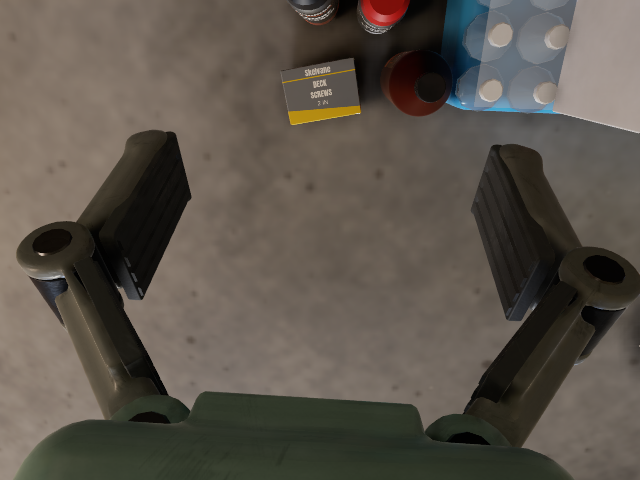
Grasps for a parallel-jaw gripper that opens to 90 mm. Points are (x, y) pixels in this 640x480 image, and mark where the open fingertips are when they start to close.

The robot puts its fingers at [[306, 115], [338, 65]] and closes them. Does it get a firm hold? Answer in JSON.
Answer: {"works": false, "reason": "too_narrow"}

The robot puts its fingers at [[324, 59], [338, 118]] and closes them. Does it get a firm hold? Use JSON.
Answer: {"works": true}

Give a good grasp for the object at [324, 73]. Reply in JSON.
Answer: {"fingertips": [[317, 60], [327, 120]]}

